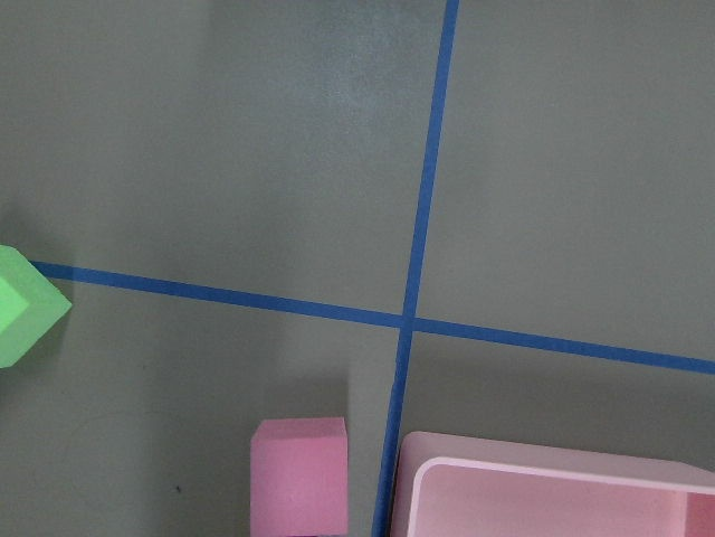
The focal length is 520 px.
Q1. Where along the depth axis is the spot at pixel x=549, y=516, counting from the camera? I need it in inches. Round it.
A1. 15

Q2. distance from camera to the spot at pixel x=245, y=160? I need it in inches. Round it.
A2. 16

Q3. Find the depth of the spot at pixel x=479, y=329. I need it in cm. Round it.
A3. 40

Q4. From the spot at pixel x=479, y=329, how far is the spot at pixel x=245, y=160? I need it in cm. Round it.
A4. 22

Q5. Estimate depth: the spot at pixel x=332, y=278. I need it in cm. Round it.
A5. 39

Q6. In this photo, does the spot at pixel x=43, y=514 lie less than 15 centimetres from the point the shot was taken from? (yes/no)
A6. No

